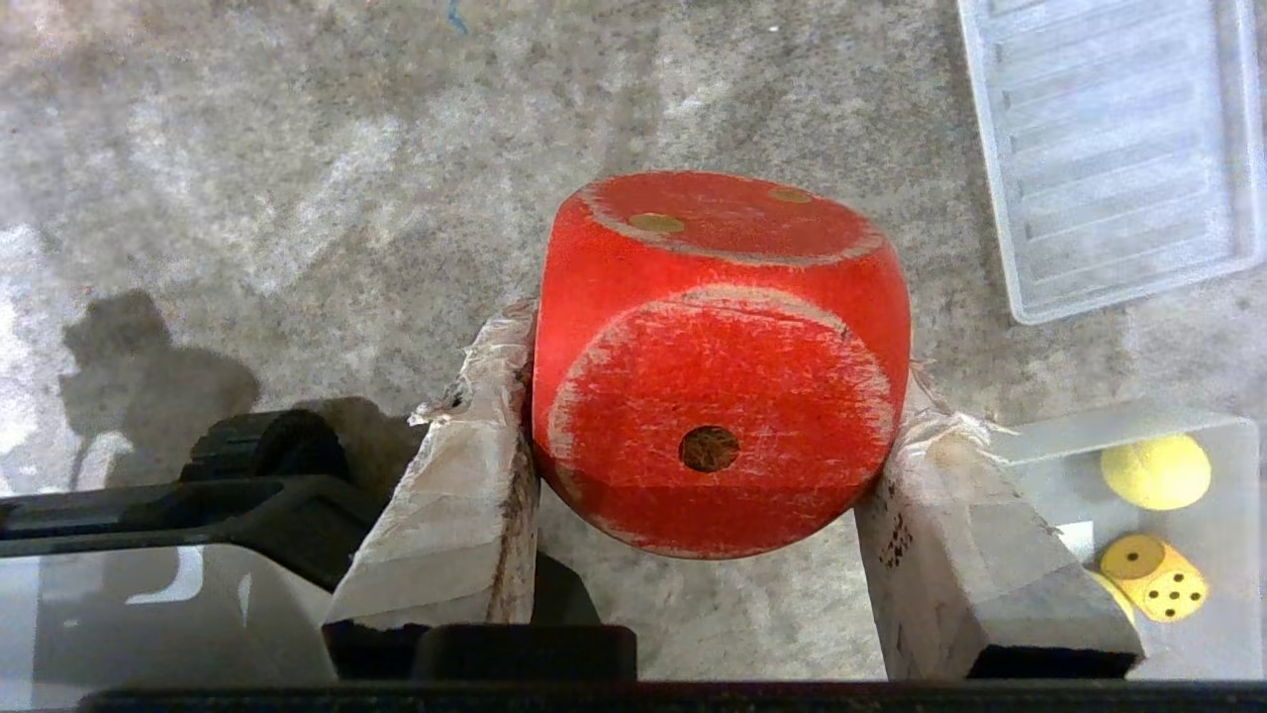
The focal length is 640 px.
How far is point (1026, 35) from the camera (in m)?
0.448
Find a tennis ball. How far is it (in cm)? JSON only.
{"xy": [1154, 468], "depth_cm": 46.1}
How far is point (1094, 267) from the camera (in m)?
0.482
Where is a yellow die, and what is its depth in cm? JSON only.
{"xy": [1159, 580], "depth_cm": 48.5}
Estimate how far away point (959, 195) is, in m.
0.477
